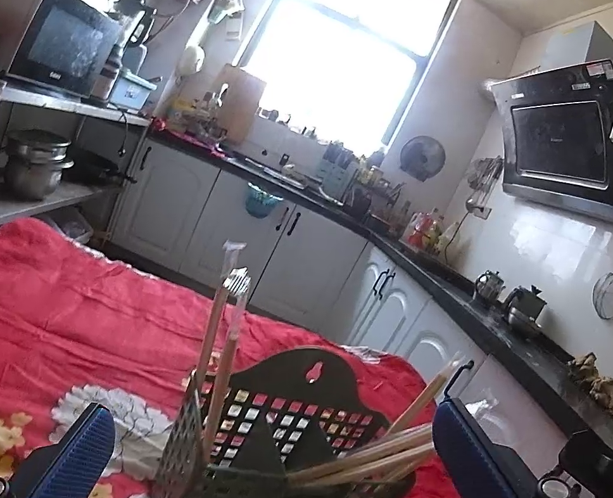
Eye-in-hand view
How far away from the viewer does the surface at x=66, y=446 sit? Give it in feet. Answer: about 0.2ft
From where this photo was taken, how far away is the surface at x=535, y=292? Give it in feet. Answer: about 4.4ft
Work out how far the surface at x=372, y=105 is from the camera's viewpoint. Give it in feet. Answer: about 8.1ft
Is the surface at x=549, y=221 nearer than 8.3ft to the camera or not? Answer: yes
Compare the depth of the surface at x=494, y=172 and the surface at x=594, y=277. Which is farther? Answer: the surface at x=494, y=172
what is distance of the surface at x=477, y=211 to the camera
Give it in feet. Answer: about 7.1ft
